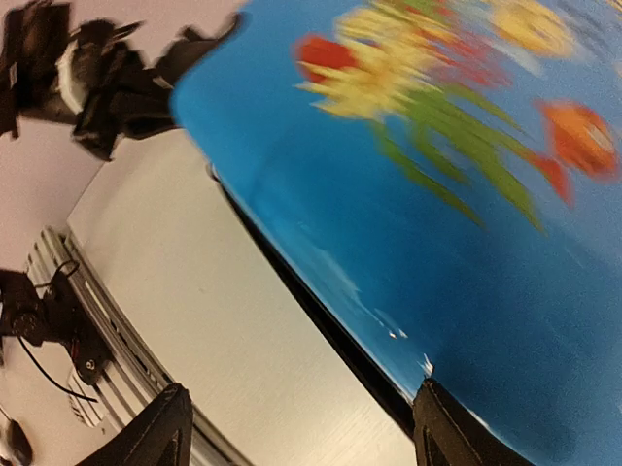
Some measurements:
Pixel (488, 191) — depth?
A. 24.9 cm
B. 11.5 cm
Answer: B. 11.5 cm
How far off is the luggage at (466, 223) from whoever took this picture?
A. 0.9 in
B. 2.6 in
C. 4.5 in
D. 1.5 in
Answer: C. 4.5 in
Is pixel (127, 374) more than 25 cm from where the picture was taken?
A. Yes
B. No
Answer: A. Yes
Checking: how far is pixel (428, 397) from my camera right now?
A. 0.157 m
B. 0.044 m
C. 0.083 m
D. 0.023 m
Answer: C. 0.083 m
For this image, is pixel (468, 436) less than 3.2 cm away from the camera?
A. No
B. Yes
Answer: A. No
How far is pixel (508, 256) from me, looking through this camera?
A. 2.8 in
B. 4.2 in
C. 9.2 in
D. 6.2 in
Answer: B. 4.2 in
